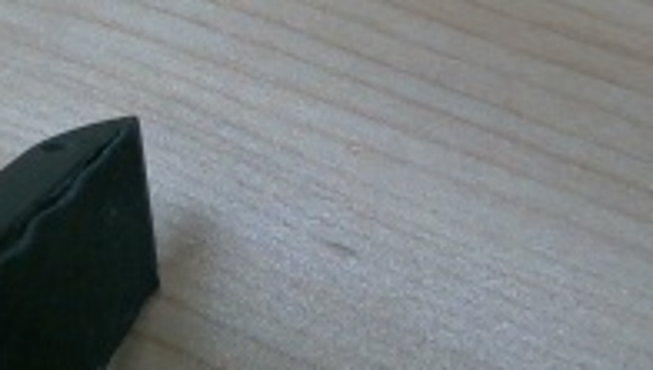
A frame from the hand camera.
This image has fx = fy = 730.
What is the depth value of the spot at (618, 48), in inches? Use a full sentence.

The distance from the camera to the spot at (618, 48) is 4.1 in.

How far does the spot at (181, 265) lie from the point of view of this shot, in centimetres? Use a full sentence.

From the lens, the spot at (181, 265) is about 10.2 cm away.

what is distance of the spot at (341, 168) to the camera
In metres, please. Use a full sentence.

The spot at (341, 168) appears at a camera distance of 0.104 m.

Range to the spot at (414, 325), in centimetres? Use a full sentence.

The estimated depth of the spot at (414, 325) from the camera is 9.5 cm.

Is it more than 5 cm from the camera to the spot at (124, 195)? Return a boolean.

true

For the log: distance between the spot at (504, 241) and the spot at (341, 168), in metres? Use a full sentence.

A string stretched from the spot at (504, 241) to the spot at (341, 168) would measure 0.025 m.

